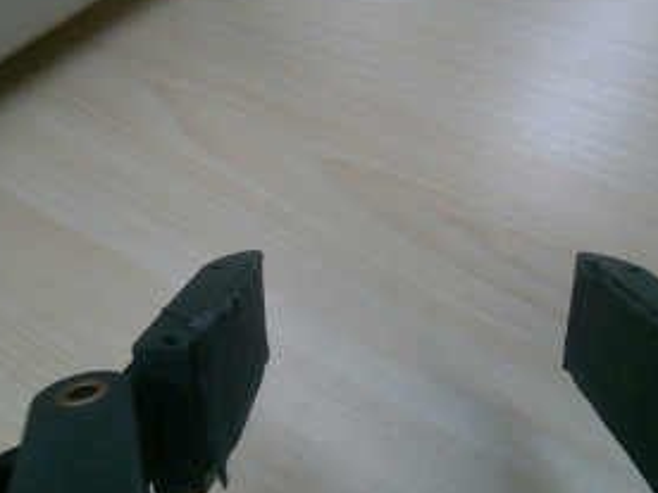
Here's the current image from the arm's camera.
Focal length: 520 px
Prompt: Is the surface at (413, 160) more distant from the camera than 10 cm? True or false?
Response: true

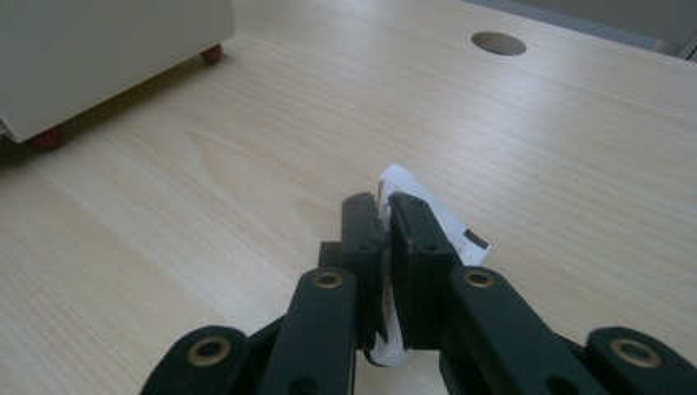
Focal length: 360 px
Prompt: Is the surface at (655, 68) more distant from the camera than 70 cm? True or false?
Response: false

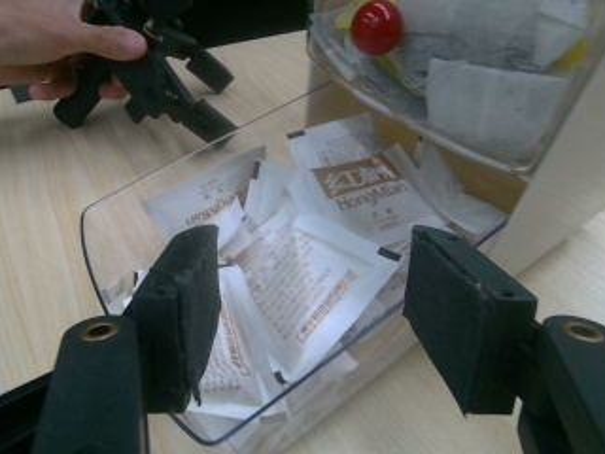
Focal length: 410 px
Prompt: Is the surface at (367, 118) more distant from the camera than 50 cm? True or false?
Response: false

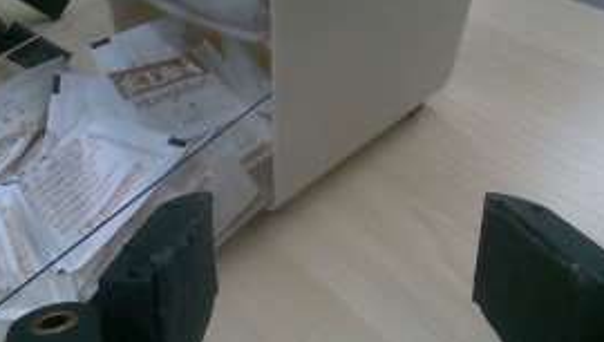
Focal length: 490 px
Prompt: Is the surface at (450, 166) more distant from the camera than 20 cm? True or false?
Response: true

